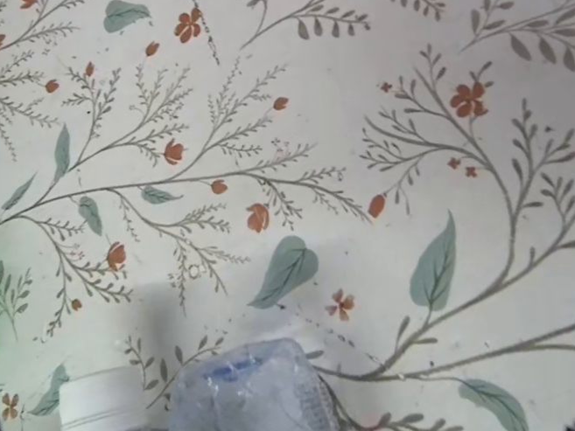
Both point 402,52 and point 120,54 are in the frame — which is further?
point 120,54

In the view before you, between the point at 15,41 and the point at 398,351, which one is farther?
the point at 15,41

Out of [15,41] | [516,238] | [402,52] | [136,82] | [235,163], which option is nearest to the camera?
[516,238]

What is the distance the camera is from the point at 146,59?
11.64 inches

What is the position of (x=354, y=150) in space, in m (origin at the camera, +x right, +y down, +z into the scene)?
(0.027, -0.026, 0.239)

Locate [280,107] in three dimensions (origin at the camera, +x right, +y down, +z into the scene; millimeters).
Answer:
(-3, -46, 257)

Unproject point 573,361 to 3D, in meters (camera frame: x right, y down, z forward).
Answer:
(0.092, 0.042, 0.198)

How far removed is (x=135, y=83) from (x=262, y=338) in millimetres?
138

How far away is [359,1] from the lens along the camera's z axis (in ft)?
0.806

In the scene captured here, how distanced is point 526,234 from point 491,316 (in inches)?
1.14

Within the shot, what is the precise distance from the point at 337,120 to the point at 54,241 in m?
0.162

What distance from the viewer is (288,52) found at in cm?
25.9

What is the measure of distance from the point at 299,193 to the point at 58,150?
14.7 centimetres

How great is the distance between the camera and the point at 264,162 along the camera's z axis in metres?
0.257

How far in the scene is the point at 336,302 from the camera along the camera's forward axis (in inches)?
9.30

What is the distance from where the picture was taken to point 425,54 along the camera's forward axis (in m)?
0.230

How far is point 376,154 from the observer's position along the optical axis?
235mm

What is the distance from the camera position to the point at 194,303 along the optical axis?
0.869 ft

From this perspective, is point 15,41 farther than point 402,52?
Yes

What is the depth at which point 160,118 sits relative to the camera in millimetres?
287

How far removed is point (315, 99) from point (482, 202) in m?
0.080

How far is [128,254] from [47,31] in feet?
0.464

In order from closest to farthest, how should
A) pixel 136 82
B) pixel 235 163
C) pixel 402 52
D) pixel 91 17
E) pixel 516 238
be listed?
pixel 516 238 → pixel 402 52 → pixel 235 163 → pixel 136 82 → pixel 91 17
